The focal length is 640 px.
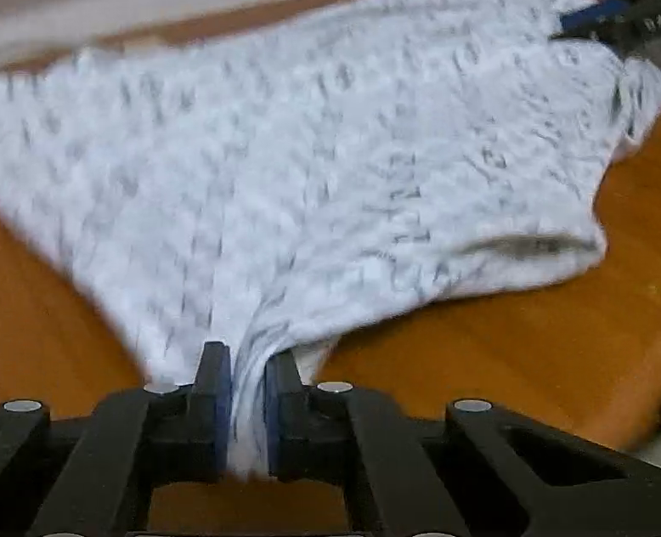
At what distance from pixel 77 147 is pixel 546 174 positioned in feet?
0.67

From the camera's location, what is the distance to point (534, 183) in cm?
25.1

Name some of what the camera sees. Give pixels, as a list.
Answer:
- pale patterned garment (302, 138)

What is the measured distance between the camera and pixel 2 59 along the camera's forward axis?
1.291ft

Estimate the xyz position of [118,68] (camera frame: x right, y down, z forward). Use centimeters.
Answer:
(-11.4, -10.9, 32.2)

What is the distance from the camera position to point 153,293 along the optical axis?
0.632 feet

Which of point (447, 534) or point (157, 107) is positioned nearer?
point (447, 534)

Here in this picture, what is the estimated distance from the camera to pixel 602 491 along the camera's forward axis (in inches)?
2.82

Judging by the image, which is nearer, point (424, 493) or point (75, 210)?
point (424, 493)

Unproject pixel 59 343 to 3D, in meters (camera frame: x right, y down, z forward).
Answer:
(-0.089, 0.026, 0.197)

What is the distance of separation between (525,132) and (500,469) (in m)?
0.24

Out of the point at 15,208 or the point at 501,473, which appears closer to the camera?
the point at 501,473

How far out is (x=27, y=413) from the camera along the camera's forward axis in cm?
8.8

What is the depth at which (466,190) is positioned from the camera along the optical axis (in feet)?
0.78

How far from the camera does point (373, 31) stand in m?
0.39

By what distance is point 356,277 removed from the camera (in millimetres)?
197

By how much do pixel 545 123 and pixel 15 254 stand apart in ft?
0.83

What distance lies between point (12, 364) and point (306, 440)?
132 millimetres
